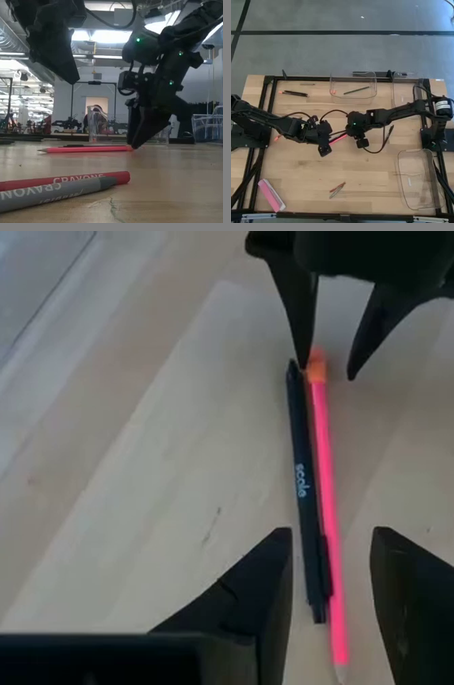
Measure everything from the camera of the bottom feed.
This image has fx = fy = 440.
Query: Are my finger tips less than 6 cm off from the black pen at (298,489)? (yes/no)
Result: No
